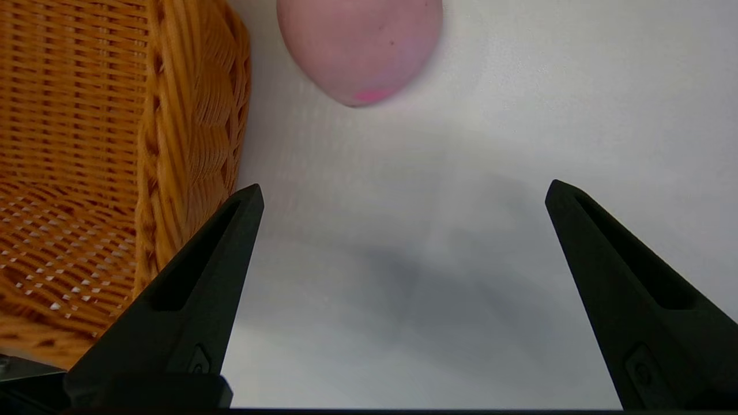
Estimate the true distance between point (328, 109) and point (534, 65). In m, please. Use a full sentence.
Going straight from point (328, 109) to point (534, 65) covers 0.109 meters.
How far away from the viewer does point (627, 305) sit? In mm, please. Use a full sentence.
Point (627, 305) lies at roughly 84 millimeters from the camera.
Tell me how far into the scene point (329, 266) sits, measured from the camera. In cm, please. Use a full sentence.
From where the picture was taken, point (329, 266) is about 22.6 centimeters away.
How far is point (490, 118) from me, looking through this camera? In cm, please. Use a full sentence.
In camera coordinates, point (490, 118) has a depth of 19.1 centimeters.
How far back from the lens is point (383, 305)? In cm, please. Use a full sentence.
Along the camera's viewing axis, point (383, 305) is 22.3 centimeters out.
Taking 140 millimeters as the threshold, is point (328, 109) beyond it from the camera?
yep
